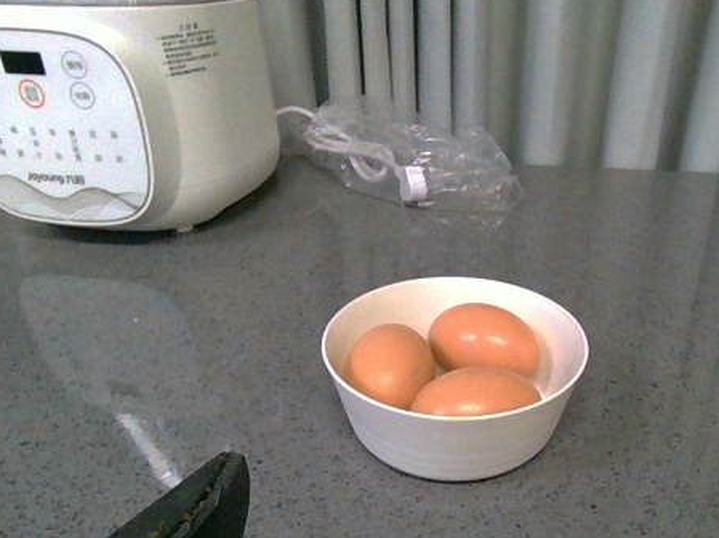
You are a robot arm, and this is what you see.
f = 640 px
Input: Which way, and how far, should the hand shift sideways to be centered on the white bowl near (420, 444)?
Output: It comes to 1.8cm left.
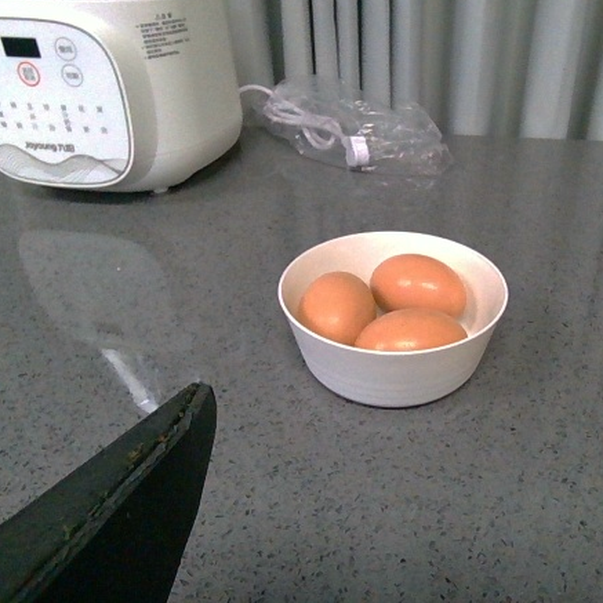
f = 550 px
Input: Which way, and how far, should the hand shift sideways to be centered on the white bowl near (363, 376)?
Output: It comes to 1.8cm left.
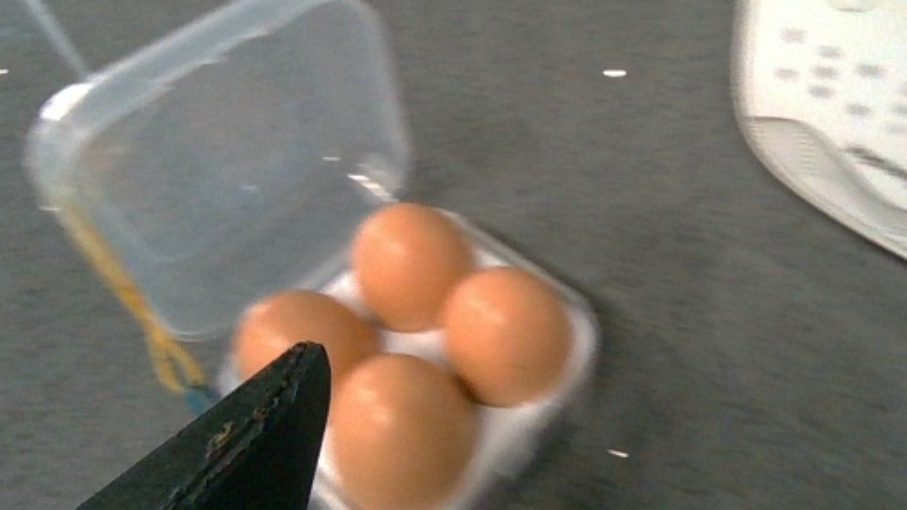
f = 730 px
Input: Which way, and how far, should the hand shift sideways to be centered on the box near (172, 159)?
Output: It comes to 11.8cm left.
